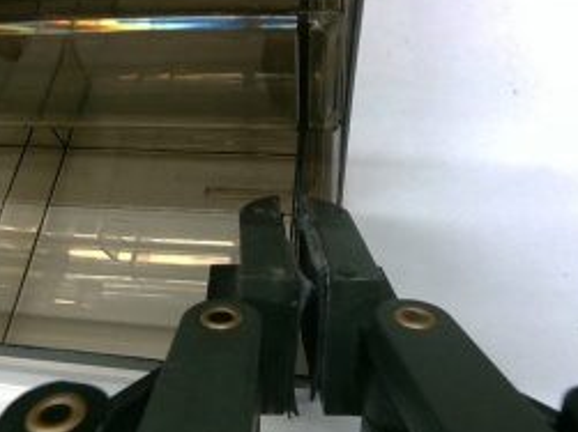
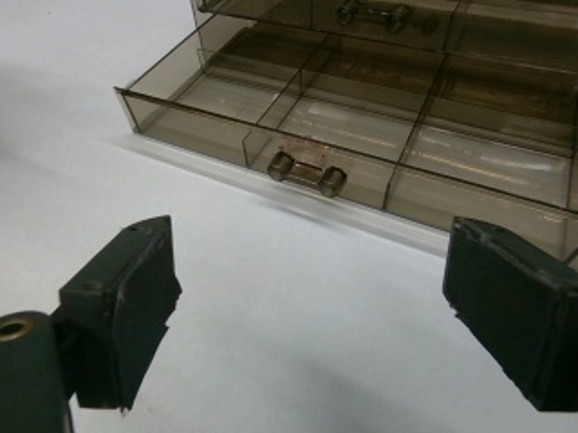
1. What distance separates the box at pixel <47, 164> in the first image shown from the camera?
14.3cm
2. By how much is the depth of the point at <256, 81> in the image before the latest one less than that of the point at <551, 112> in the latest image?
13.5cm
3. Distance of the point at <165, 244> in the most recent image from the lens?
8.7cm
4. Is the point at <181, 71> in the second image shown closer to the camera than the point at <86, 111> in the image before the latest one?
no
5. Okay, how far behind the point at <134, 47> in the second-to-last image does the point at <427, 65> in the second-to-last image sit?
8.6cm
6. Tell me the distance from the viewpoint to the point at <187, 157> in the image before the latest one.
13.8cm
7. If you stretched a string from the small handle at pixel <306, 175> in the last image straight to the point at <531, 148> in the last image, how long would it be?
11.9cm
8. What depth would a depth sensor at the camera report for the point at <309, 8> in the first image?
6.5cm
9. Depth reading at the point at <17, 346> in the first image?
10.4cm
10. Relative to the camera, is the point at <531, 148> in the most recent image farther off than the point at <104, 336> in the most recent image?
yes
